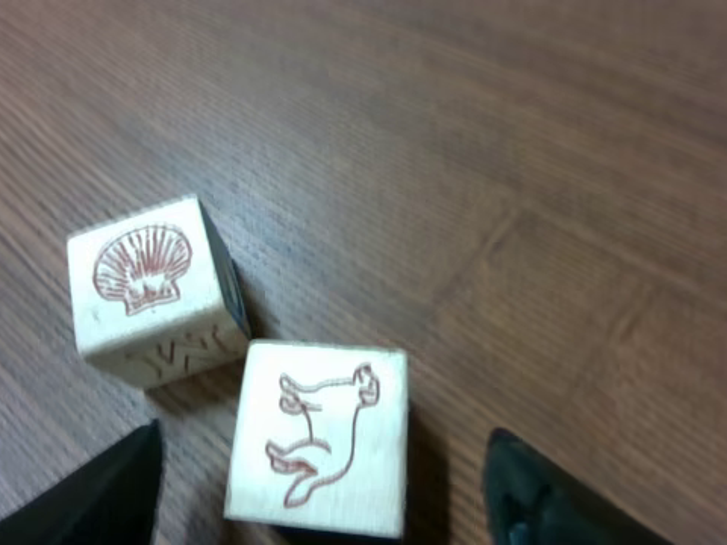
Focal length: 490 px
The horse cube at pixel column 317, row 477 is the target. Which way does the shell drawing have to move in the image to reach it, right or left?
[a] left
[b] right
Answer:
[b]
Quick question: up or down in the image to get the gripper away from the shell drawing?
[a] down
[b] up
Answer:
[a]
To get the shell drawing to the horse cube at pixel column 317, row 477, which way does it have to go in the frame: down or up?
[a] up
[b] down
Answer:
[b]
